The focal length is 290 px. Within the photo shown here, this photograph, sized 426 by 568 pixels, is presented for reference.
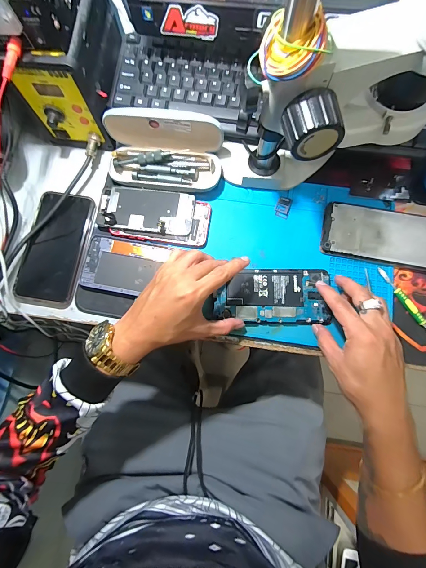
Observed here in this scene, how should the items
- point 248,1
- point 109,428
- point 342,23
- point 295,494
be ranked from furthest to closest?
1. point 109,428
2. point 295,494
3. point 248,1
4. point 342,23

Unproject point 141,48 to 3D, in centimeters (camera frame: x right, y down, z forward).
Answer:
(-10.2, -33.3, 40.9)

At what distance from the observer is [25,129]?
18.12 inches

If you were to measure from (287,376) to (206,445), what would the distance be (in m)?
0.177

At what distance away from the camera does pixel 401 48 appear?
246 mm

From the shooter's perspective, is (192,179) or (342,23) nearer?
(342,23)

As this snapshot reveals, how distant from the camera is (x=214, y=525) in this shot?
0.345m

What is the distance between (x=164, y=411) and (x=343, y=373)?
0.312m

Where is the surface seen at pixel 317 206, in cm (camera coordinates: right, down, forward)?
(15.0, -11.1, 41.6)

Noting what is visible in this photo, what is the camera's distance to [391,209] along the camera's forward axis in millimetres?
414

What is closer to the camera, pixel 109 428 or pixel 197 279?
pixel 197 279

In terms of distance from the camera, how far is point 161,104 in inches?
15.62

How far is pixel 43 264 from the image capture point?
436 mm

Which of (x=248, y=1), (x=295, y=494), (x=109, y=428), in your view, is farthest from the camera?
(x=109, y=428)

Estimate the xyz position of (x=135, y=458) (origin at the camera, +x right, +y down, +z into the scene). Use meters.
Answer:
(-0.121, 0.271, 0.448)

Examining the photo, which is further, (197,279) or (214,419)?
(214,419)

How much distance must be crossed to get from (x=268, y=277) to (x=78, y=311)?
262mm

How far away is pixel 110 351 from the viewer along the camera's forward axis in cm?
32.1

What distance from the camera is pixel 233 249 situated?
1.345ft

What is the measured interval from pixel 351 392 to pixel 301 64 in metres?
0.309

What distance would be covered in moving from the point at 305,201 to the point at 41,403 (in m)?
0.424

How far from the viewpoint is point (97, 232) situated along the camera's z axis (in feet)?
1.361

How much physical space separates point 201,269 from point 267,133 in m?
0.178
